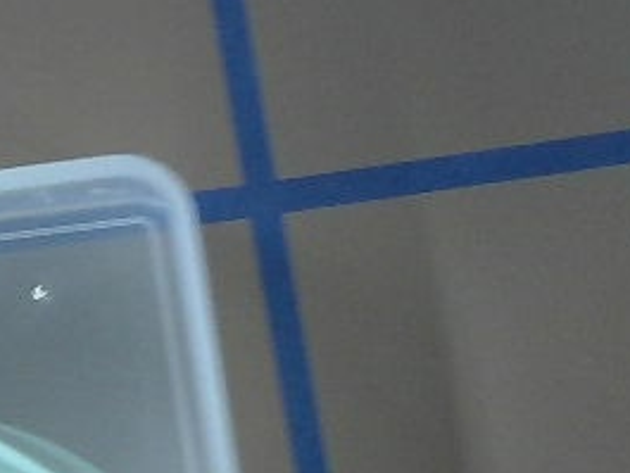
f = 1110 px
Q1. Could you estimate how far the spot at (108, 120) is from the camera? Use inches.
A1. Approximately 12.3 inches.

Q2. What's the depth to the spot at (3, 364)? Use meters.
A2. Estimated at 0.314 meters.

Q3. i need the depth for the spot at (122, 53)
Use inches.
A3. Estimated at 12.3 inches.

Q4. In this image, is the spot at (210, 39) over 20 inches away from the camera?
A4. no

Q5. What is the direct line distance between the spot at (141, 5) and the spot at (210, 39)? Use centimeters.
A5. Best guess: 2.2 centimeters.

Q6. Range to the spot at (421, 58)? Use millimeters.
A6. Close to 319 millimeters.

